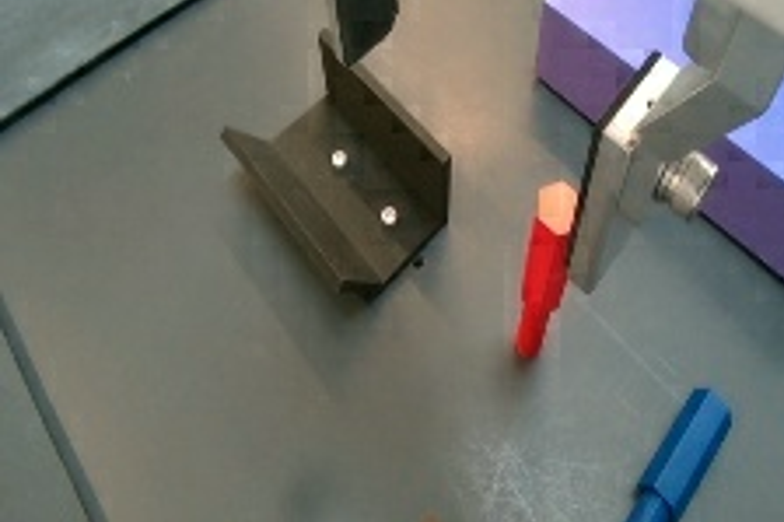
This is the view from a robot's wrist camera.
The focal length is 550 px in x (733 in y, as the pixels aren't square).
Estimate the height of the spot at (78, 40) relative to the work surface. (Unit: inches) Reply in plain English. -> Relative to the work surface, the height of the spot at (78, 40) is 0.6in.
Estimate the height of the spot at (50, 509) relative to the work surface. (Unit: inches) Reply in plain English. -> Measured up from the work surface, the spot at (50, 509) is at 0.7in.
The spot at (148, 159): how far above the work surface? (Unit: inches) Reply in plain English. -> Relative to the work surface, the height of the spot at (148, 159) is 0.0in.
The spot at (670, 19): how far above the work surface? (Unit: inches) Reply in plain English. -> The spot at (670, 19) is 2.1in above the work surface.
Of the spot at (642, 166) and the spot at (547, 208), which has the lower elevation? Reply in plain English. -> The one that's lower is the spot at (547, 208).
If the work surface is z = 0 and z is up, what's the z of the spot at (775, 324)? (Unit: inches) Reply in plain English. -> The spot at (775, 324) is 0.0in above the work surface.
